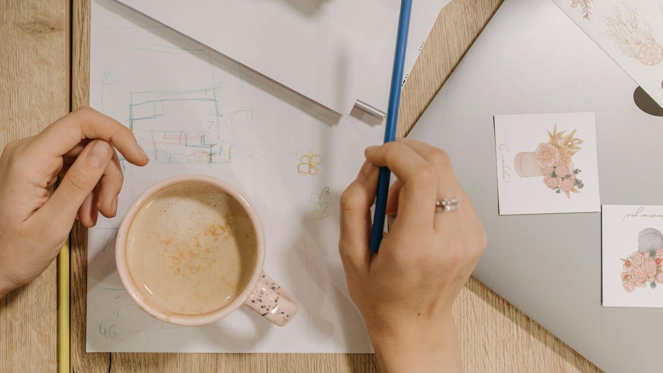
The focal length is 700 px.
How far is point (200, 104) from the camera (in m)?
0.510
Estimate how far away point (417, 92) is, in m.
0.518
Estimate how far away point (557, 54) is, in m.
0.505
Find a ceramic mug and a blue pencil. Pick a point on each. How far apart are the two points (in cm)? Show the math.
Ceramic mug: at (251, 292), depth ~ 43.3 cm
Blue pencil: at (393, 110), depth ~ 47.7 cm
Difference in the image plane ~ 14.9 cm
Depth difference = 47.7 - 43.3 = 4.4 cm
Total distance = sqrt(difference in the image plane**2 + depth difference**2) = sqrt(14.9**2 + 4.4**2) = 15.5 cm
